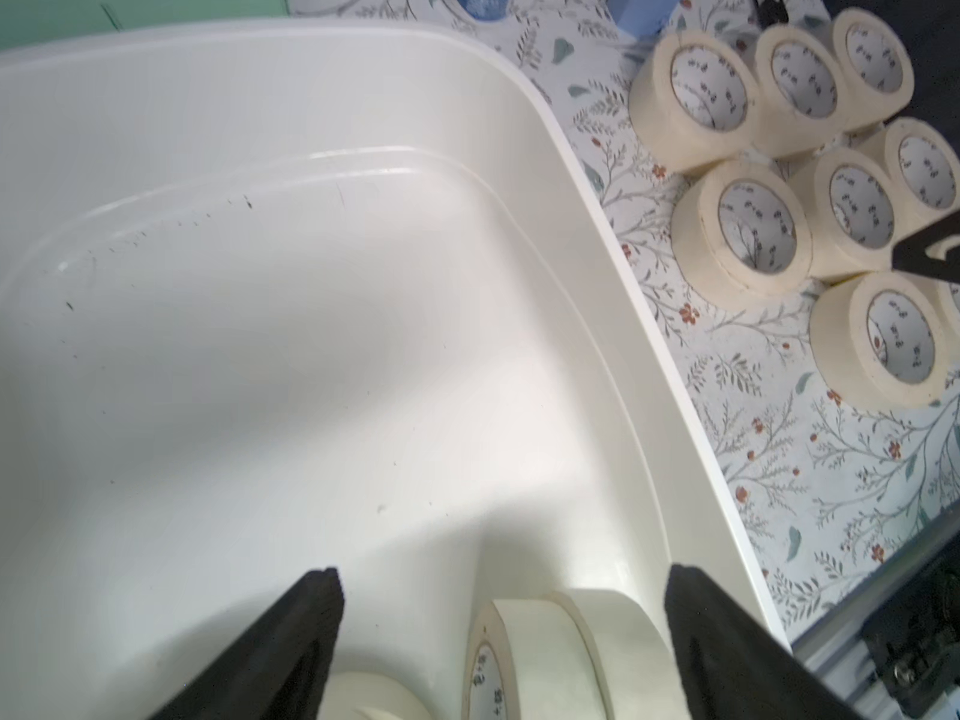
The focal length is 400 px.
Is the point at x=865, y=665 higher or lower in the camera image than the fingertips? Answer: lower
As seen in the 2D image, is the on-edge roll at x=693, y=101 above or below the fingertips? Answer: above
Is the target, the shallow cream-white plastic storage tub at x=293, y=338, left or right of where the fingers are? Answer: left
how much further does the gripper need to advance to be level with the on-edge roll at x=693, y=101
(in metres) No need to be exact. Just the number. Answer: 0.37
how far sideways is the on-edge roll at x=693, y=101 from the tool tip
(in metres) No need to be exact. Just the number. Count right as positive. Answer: 0.18
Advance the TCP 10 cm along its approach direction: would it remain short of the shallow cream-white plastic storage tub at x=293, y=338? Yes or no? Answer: yes
